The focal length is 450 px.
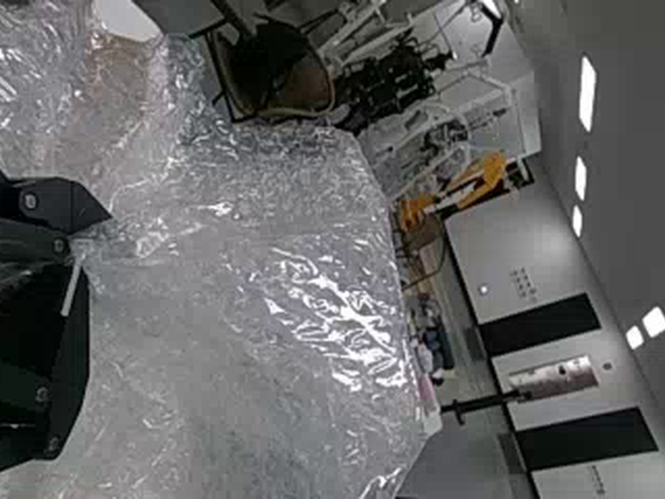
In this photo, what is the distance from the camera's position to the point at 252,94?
213.2cm

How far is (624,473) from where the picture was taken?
854.5cm

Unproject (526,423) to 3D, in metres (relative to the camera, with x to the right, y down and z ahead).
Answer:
(4.042, 3.626, 9.530)

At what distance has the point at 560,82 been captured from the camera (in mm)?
6213

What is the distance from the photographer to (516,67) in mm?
6499

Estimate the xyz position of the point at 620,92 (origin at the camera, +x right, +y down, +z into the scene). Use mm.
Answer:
(2758, -1510, 4391)

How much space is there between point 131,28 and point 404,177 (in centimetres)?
505.0

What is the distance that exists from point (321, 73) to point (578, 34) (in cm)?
395.3

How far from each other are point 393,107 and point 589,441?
8627 mm

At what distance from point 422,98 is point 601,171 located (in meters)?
3.952

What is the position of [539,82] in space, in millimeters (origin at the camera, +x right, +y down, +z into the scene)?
(3260, -2650, 7201)

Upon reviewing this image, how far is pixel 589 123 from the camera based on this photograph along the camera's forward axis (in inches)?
221.45

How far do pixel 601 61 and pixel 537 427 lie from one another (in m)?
7.540

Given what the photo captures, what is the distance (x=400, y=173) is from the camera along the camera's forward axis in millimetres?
5566

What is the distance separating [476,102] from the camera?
6.415 metres

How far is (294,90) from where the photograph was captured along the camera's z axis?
2267mm

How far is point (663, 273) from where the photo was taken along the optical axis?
5.304 metres
